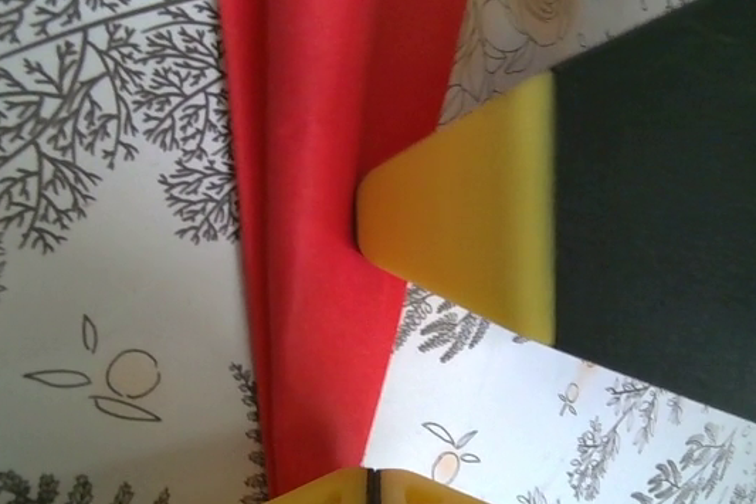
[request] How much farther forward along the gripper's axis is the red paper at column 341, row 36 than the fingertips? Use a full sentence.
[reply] Depth-wise, along the approach, the red paper at column 341, row 36 lies in front of the fingers by 2.9 centimetres.
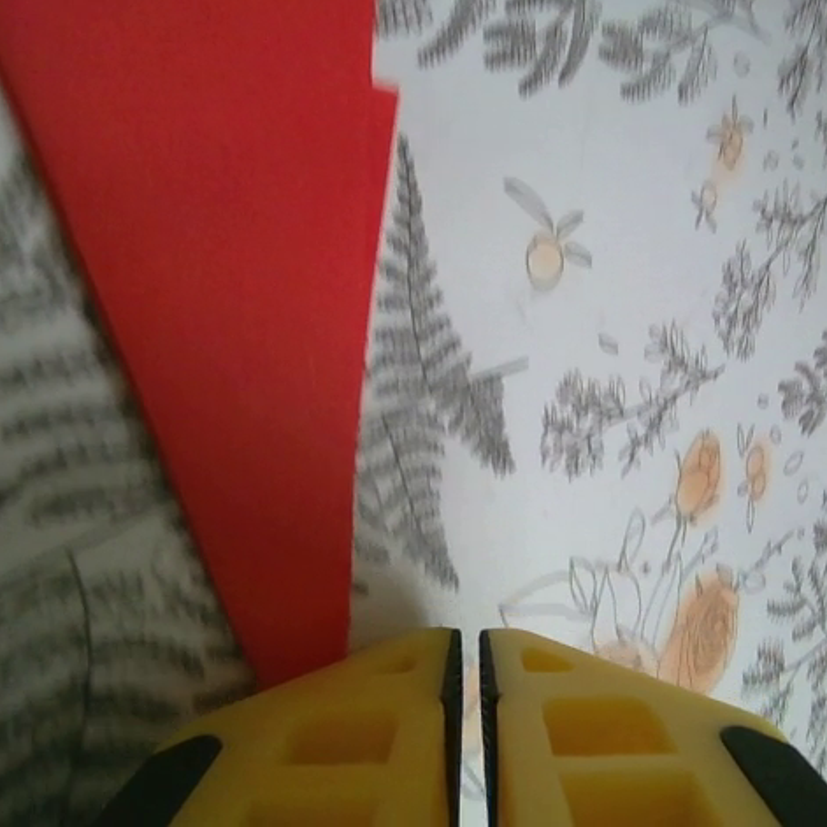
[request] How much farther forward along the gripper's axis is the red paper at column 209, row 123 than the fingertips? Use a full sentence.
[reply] Depth-wise, along the approach, the red paper at column 209, row 123 lies in front of the fingers by 0.6 centimetres.
